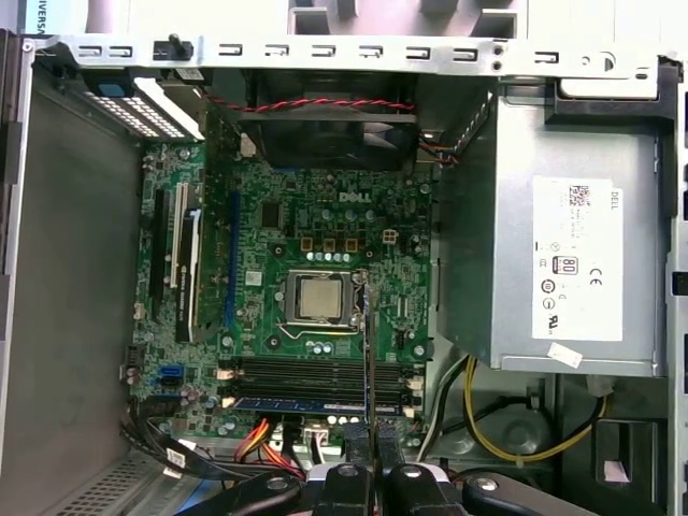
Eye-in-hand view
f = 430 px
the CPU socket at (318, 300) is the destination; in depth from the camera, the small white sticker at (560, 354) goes farther
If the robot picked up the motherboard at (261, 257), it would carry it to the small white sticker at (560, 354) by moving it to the right in the frame.
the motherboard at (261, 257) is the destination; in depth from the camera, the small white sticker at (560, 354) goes farther
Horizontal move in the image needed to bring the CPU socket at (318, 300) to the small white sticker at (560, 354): right.
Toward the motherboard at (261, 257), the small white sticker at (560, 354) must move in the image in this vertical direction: up.
